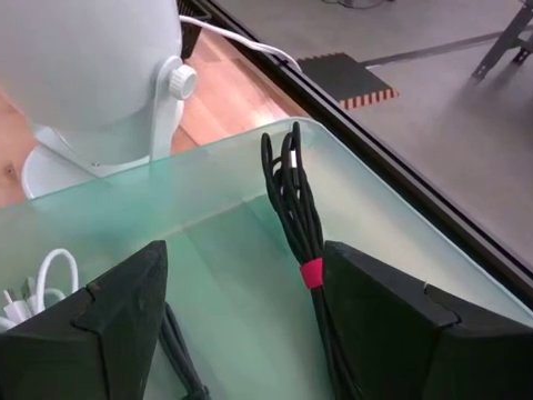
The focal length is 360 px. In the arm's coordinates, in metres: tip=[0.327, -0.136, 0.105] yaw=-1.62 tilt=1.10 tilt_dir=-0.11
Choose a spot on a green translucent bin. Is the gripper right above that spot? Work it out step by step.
Green translucent bin: at (189, 200)
Where the gripper would land: (214, 377)
Error right in the image ≈ -0.019 m
Error up in the image ≈ 0.108 m
Image right, in the arm's axes = (cos(yaw), sin(yaw)) = (cos(-1.62), sin(-1.62)) = (-0.049, -0.999)
Image up, in the arm's axes = (-sin(yaw), cos(yaw)) = (0.999, -0.049)
Move = error right · image right + error up · image up = -0.019 · (-0.049, -0.999) + 0.108 · (0.999, -0.049) = (0.109, 0.014) m
New position = tip + move = (0.327, -0.136) + (0.109, 0.014) = (0.436, -0.122) m
Length of the move = √(0.109² + 0.014²) = 0.110 m
Lined up (within 0.02 m)? 0.110 ≥ 0.02, so no
